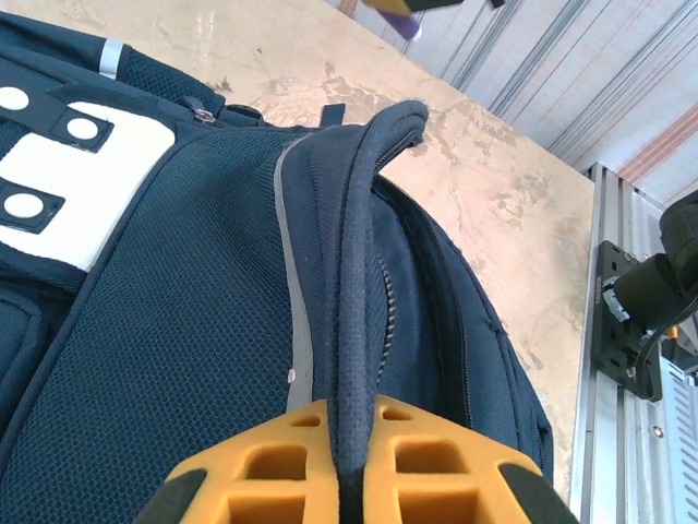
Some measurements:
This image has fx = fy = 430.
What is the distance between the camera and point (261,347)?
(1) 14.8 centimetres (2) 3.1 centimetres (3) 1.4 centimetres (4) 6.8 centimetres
1
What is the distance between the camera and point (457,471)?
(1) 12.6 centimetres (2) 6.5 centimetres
2
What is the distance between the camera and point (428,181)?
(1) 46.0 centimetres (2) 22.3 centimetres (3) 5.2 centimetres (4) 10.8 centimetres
1
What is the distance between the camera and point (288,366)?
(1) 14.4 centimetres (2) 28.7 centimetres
1
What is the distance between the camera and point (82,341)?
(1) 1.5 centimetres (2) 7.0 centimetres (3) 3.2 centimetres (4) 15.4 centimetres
4
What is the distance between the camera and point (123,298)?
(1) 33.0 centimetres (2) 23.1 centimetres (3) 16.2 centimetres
3
